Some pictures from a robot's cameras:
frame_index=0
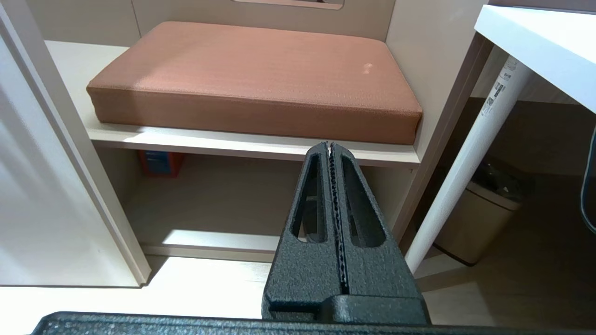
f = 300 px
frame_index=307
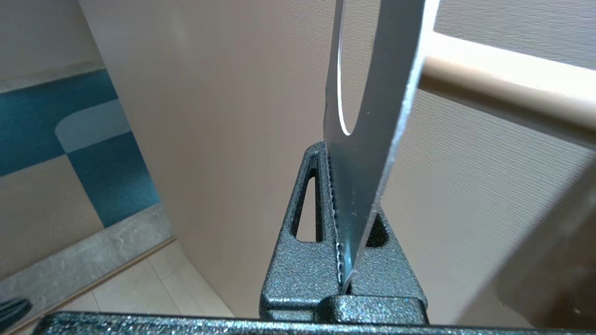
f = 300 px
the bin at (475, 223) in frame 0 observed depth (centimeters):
81.4
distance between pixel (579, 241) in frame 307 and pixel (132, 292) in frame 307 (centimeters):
120.9
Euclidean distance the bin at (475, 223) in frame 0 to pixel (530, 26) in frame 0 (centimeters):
60.6
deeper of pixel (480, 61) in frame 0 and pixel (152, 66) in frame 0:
pixel (152, 66) in frame 0
